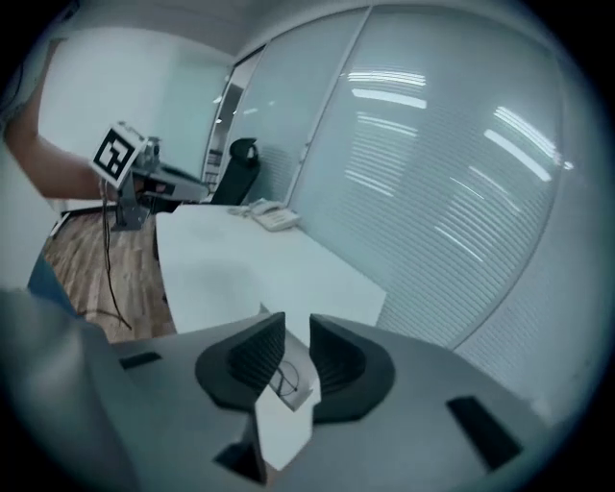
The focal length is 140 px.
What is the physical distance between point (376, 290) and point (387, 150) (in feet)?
1.84

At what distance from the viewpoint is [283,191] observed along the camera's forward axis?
2.807 feet

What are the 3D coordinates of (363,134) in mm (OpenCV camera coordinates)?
(259, -487, 516)

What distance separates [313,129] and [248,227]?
0.61m

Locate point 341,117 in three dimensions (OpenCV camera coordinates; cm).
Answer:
(17.9, -61.6, 55.4)

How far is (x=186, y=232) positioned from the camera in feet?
1.29

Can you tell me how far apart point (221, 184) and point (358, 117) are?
1.03 m

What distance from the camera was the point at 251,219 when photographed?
2.143ft

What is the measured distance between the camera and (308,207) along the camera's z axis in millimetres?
749

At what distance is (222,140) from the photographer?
7.234ft

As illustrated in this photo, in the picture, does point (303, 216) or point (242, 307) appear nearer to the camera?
point (242, 307)

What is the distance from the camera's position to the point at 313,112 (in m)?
0.64

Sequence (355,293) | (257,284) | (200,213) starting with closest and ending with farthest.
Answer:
(257,284) → (355,293) → (200,213)

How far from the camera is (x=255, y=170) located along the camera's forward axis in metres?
0.77

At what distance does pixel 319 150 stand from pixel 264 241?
21.12 inches

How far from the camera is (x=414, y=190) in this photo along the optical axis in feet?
1.47

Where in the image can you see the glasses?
(284,379)

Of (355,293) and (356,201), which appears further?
(356,201)
